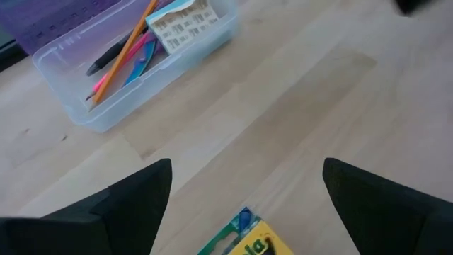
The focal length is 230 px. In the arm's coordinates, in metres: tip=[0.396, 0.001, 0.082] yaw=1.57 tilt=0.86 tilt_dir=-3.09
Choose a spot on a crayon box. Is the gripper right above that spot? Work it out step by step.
Crayon box: at (247, 240)
Spot straight below the gripper: (248, 206)
Gap right in the image ≈ -0.002 m
Gap up in the image ≈ -0.027 m
Image right, in the arm's axes = (cos(yaw), sin(yaw)) = (cos(1.57), sin(1.57)) = (0.001, 1.000)
Image up, in the arm's axes = (-sin(yaw), cos(yaw)) = (-1.000, 0.001)
Move = gap right * image right + gap up * image up = -0.002 * (0.001, 1.000) + (-0.027) * (-1.000, 0.001) = (0.027, -0.002) m
Goal = tip + move = (0.396, 0.001) + (0.027, -0.002) = (0.423, -0.001) m
Distance to move = sqrt(0.027^2 + (-0.002)^2) = 0.027 m
Lined up (within 0.02 m)? 0.027 >= 0.02, so no
